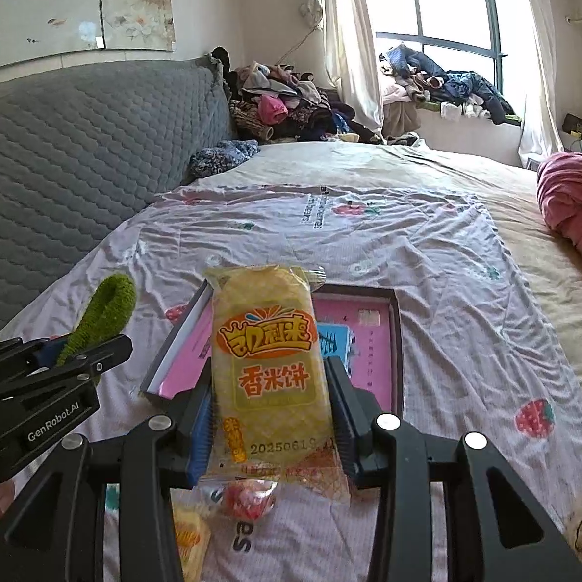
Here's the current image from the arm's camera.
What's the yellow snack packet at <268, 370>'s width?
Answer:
Around 3.8 cm
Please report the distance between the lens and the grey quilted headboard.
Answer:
Around 60.7 cm
